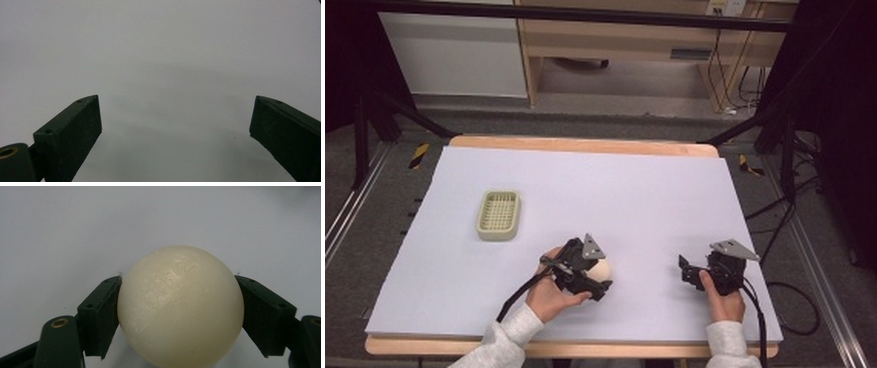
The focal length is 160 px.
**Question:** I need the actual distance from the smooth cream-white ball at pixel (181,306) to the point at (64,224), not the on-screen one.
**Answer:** 150 mm

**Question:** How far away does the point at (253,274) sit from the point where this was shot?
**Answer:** 140 mm

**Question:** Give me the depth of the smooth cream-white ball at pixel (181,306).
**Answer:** 71 mm

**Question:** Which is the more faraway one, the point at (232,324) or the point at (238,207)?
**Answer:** The point at (238,207)

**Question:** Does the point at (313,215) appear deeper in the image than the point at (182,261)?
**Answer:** Yes

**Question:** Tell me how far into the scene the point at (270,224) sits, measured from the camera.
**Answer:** 159 mm

